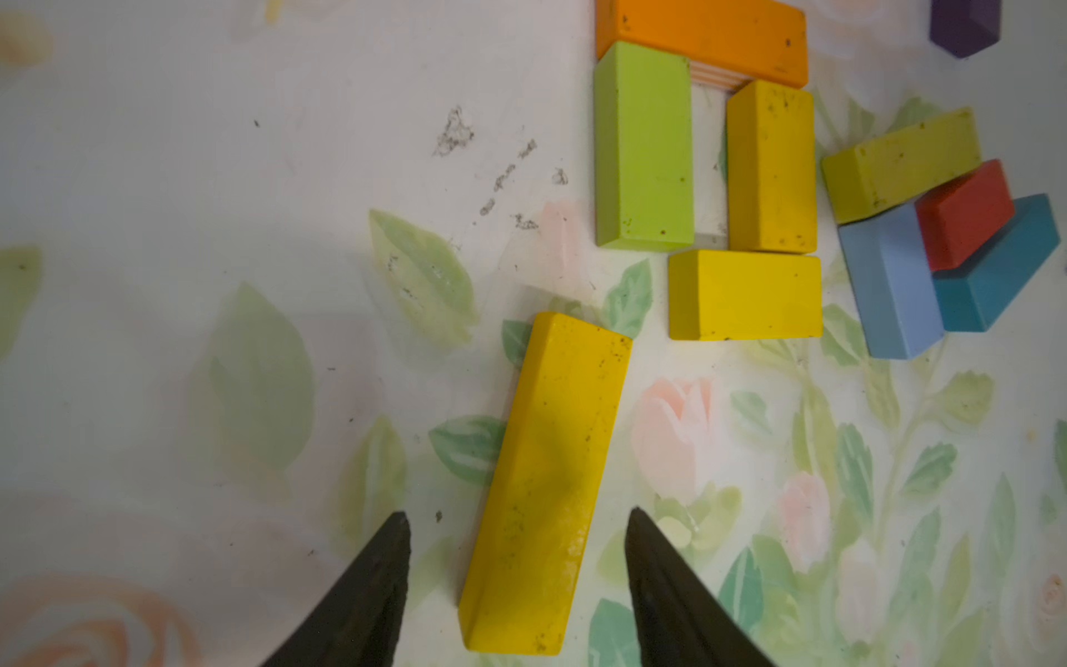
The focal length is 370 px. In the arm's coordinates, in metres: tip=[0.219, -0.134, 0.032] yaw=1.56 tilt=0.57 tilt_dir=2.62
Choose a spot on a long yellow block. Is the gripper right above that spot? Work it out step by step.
Long yellow block: at (545, 479)
Spot straight below the gripper: (508, 511)
Gap right in the image ≈ 0.011 m
Gap up in the image ≈ 0.008 m
Image right, in the arm's axes = (cos(yaw), sin(yaw)) = (cos(1.56), sin(1.56)) = (0.011, 1.000)
Image up, in the arm's axes = (-sin(yaw), cos(yaw)) = (-1.000, 0.011)
Move = gap right * image right + gap up * image up = 0.011 * (0.011, 1.000) + 0.008 * (-1.000, 0.011) = (-0.008, 0.011) m
Goal = tip + move = (0.219, -0.134) + (-0.008, 0.011) = (0.211, -0.123) m
Distance to move = sqrt((-0.008)^2 + 0.011^2) = 0.014 m
Lined up (within 0.02 m)? 0.014 < 0.02, so yes
